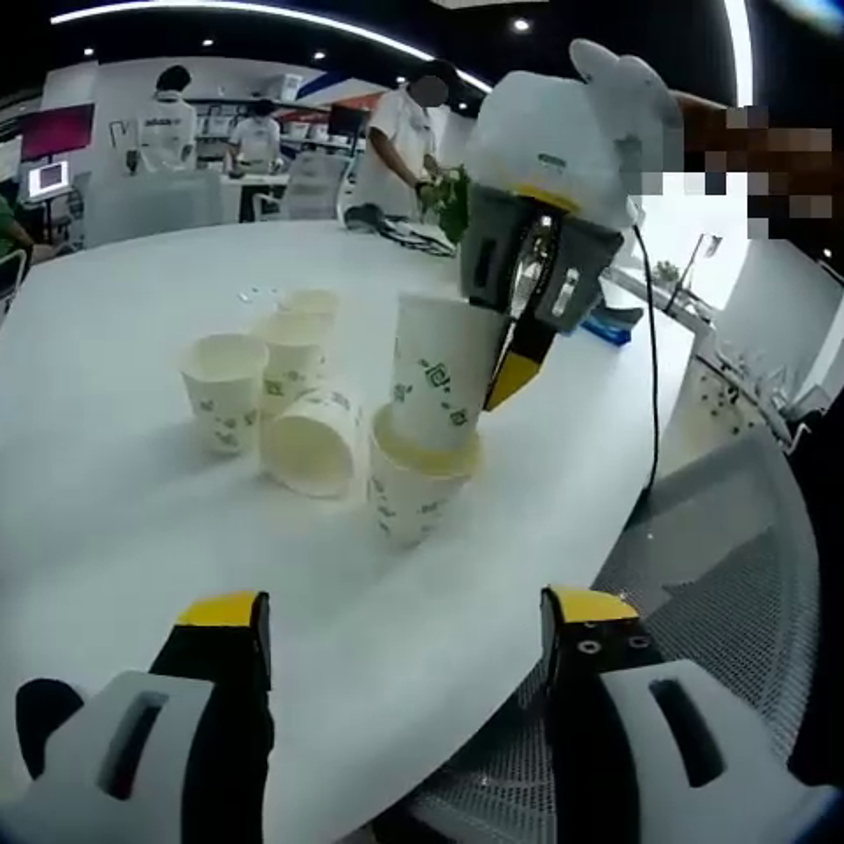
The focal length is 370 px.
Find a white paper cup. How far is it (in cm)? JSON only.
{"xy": [447, 347], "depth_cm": 18.8}
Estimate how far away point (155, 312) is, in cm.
45.6
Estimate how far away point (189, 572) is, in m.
0.21
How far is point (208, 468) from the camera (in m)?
0.28
